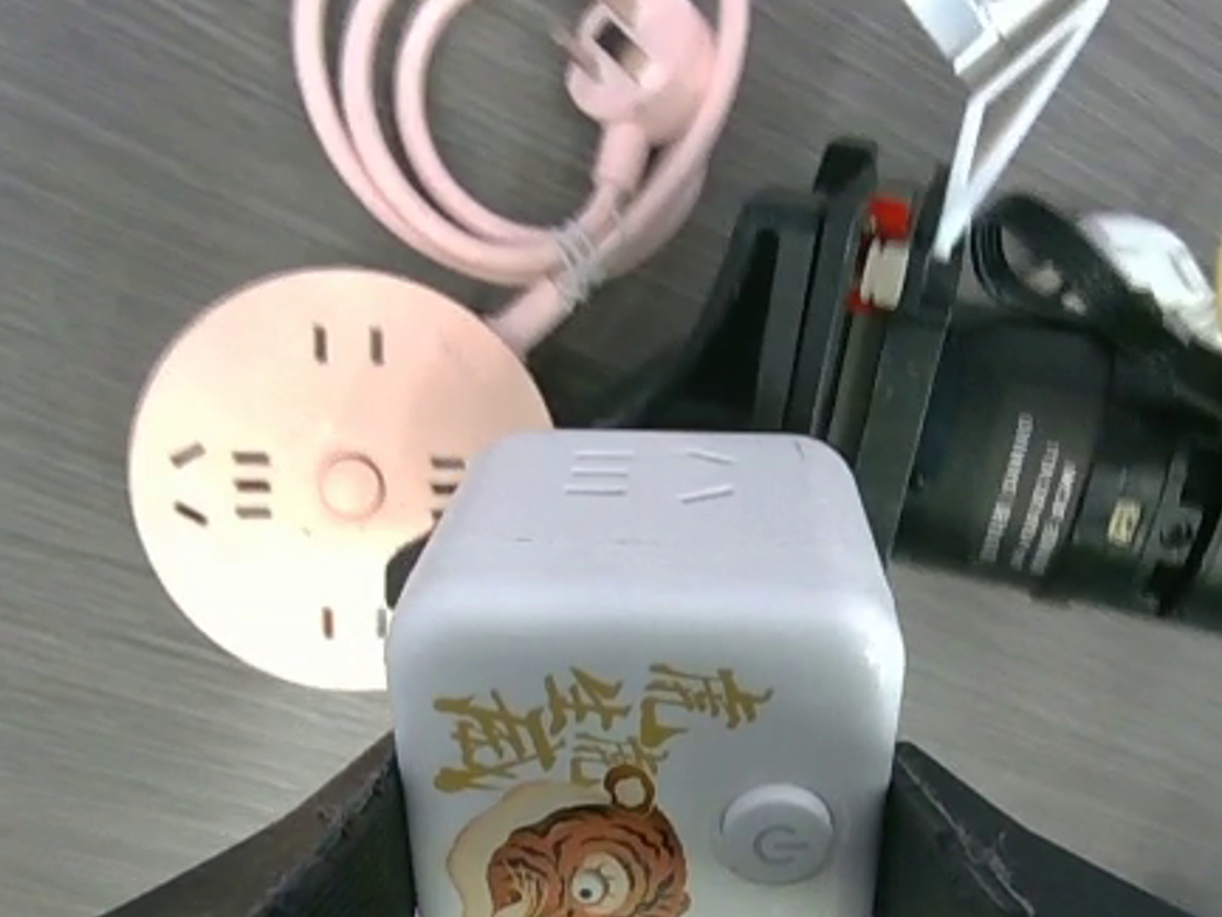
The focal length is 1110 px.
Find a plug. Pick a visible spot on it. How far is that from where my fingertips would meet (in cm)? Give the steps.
Where the fingertips would meet: pixel (657, 751), depth ~ 14.9 cm
Plug: pixel (639, 52), depth ~ 27.1 cm
Ahead = object depth - fingertip depth = 27.1 - 14.9 = 12.2 cm
Right of the fingertips ~ -0.7 cm
Down from the fingertips ~ -15.7 cm
Distance = sqrt(ahead**2 + right**2 + down**2) = sqrt(12.2**2 + (-0.7)**2 + (-15.7)**2) = 19.9 cm
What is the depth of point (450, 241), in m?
0.28
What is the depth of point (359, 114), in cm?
26.9
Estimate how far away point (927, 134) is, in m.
0.32
